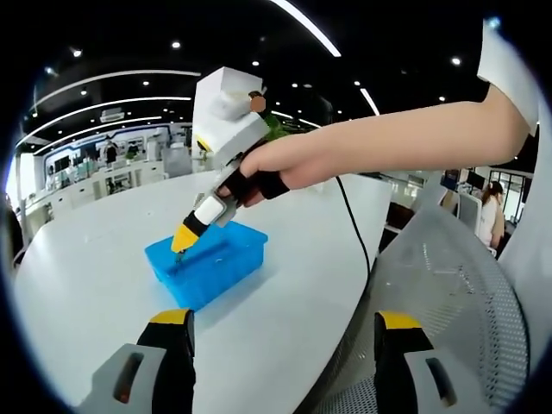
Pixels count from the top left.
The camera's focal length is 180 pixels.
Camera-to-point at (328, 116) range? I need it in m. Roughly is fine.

1.78m.

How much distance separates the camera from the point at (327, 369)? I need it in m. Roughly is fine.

0.15m.

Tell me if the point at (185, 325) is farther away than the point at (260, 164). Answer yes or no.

No.

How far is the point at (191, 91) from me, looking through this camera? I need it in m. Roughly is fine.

2.93m.

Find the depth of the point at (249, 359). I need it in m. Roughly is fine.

0.15m.

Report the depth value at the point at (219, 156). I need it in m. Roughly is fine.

0.17m.

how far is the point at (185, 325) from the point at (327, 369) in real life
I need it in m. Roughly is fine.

0.17m.

